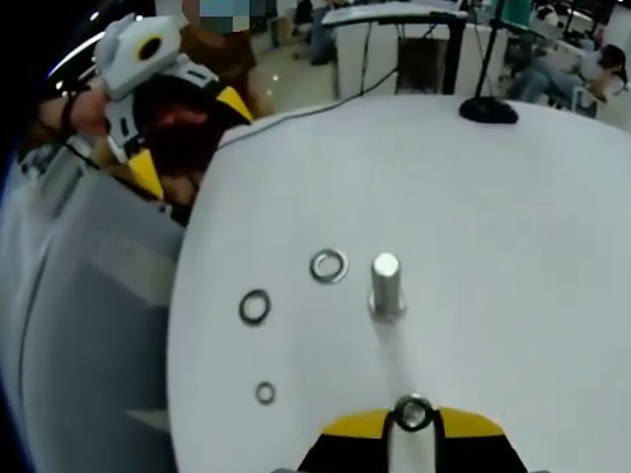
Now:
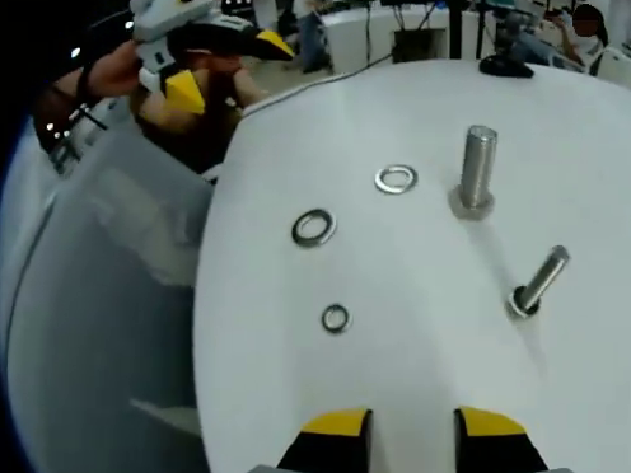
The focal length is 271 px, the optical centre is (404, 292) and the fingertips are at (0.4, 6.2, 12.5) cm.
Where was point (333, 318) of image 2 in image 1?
[264, 393]
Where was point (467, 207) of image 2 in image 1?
[380, 314]
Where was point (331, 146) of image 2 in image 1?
[282, 212]
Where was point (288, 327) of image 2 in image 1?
[232, 391]
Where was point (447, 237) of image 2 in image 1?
[362, 333]
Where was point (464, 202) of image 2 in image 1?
[377, 309]
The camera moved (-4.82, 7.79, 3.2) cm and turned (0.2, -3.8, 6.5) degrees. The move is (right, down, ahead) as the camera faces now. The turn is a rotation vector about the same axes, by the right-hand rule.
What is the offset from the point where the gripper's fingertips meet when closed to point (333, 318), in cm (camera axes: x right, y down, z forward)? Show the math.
Same point in image 1: (264, 393)
Lens distortion: too large to triangulate
Estimated depth ≈ 16.2 cm
Right of the camera = (x − centre x) × depth / focal length = (333 − 404) × 16.2 / 271 = -4.2 cm
Down from the camera = (y − centre y) × depth / focal length = (318 − 292) × 16.2 / 271 = 1.6 cm
From the fingertips = (right, down, depth) − fingertips = (-4.2, 1.6, 16.2) − (0.4, 6.2, 12.5) = (-4.6, -4.6, 3.7) cm
Between the fingers? no
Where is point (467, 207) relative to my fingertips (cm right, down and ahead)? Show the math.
Same point in image 1: (380, 314)
Lens distortion: small
With the camera's turn undone = (380, 314) rotated by (-0.2, 3.8, -6.5) degrees = (401, 316)
Disparity in y = 316 − 207 = 109 px
Pixels from centre = 316 − 292 = 24 px
Depth = (focal length × move down − pixels from centre × move ahead) / disparity = (271 × 7.79 − 24 × 3.2) / 109 = (2111.09 − 76.8) / 109 = 2034.29 / 109 = 18.7 cm
Right of the camera ≈ 4.6 cm
Down from the camera ≈ -6.1 cm
From the fingertips = (right, down, depth) − fingertips = (4.6, -6.1, 18.7) − (0.4, 6.2, 12.5) = (4.2, -12.3, 6.2) cm
Between the fingers? no
